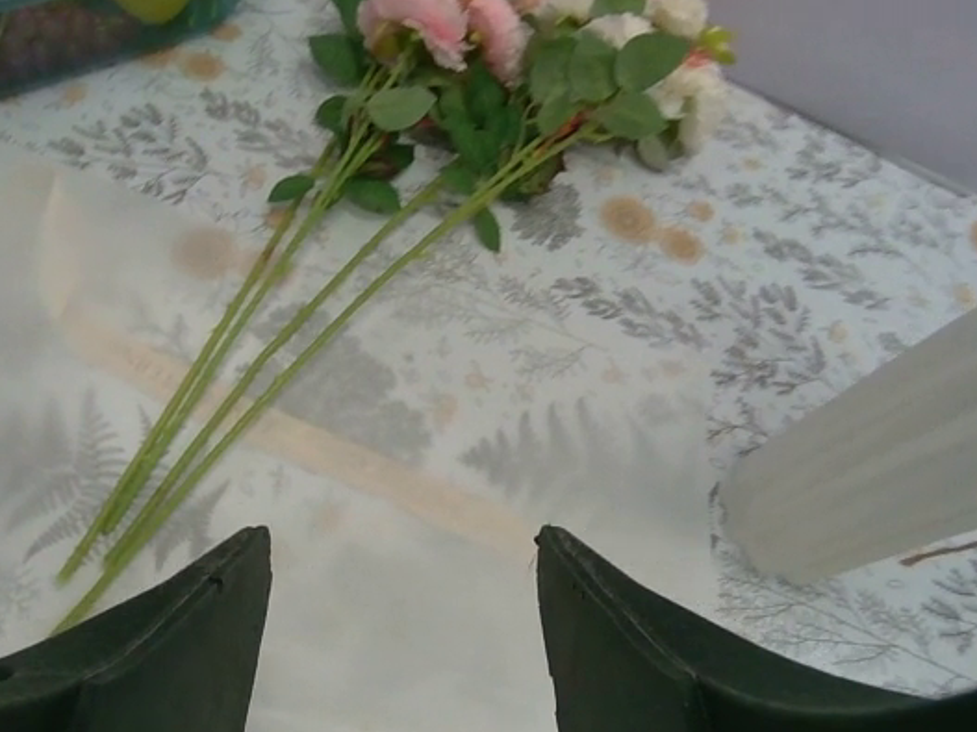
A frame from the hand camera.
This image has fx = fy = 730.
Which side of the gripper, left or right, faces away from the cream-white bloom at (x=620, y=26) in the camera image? left
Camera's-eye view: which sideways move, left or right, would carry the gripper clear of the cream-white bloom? left
